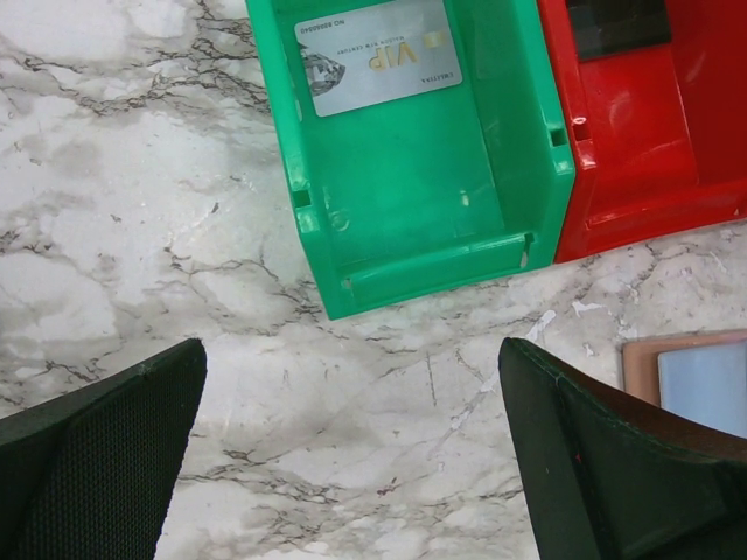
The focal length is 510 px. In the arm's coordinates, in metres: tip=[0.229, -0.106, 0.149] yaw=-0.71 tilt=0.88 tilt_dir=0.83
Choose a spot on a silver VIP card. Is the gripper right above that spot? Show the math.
Silver VIP card: at (377, 51)
Spot straight below the gripper: (350, 320)
Gap right in the picture: about 0.015 m
Gap up in the picture: about 0.153 m
Picture right, in the arm's axes = (cos(yaw), sin(yaw)) = (cos(-0.71), sin(-0.71)) = (0.758, -0.652)
Picture up, in the arm's axes = (-sin(yaw), cos(yaw)) = (0.652, 0.758)
Move = gap right * picture right + gap up * picture up = 0.015 * (0.758, -0.652) + 0.153 * (0.652, 0.758) = (0.111, 0.106) m
Target = tip + move = (0.229, -0.106) + (0.111, 0.106) = (0.340, 0.000) m
Length of the move = sqrt(0.111^2 + 0.106^2) = 0.153 m
Lined up (within 0.02 m)? 0.153 >= 0.02, so no
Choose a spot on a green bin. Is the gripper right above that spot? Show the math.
Green bin: at (428, 162)
Spot straight below the gripper: (350, 320)
Gap right in the picture: about 0.044 m
Gap up in the picture: about 0.090 m
Picture right, in the arm's axes = (cos(yaw), sin(yaw)) = (cos(-0.71), sin(-0.71)) = (0.758, -0.652)
Picture up, in the arm's axes = (-sin(yaw), cos(yaw)) = (0.652, 0.758)
Move = gap right * picture right + gap up * picture up = 0.044 * (0.758, -0.652) + 0.090 * (0.652, 0.758) = (0.092, 0.040) m
Target = tip + move = (0.229, -0.106) + (0.092, 0.040) = (0.321, -0.066) m
Length of the move = sqrt(0.092^2 + 0.040^2) = 0.100 m
Lined up (within 0.02 m)? 0.100 >= 0.02, so no
